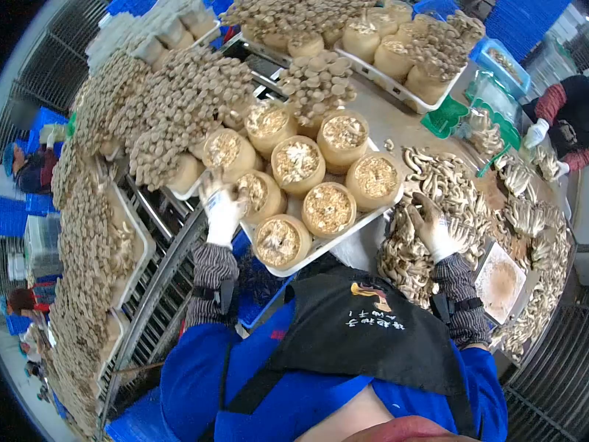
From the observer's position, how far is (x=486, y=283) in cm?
49.2

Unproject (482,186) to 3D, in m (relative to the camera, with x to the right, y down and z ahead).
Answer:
(0.670, -0.127, 0.591)

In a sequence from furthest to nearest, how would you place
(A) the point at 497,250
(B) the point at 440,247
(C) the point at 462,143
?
1. (C) the point at 462,143
2. (A) the point at 497,250
3. (B) the point at 440,247

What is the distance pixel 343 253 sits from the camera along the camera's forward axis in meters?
0.664

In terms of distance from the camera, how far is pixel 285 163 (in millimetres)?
541

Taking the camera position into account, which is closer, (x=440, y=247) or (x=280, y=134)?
(x=440, y=247)

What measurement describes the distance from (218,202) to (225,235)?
7.0 centimetres

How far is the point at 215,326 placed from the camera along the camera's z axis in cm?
36.7

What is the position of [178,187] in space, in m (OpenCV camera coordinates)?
(-0.376, -0.107, 0.655)

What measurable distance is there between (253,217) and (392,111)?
608 mm

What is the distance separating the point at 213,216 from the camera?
462 millimetres

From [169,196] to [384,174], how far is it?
0.791 m

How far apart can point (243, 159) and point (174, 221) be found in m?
1.118

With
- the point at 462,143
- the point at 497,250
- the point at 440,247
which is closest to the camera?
the point at 440,247

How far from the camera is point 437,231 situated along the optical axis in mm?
413

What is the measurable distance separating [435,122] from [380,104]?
21.4 cm

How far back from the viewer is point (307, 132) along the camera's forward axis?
23.51 inches

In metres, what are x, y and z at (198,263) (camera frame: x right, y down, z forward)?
(-0.194, 0.085, 0.421)

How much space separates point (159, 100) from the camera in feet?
1.806

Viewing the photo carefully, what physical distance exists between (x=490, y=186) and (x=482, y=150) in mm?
139

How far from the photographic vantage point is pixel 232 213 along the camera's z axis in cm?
46.3

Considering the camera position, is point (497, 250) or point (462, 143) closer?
point (497, 250)
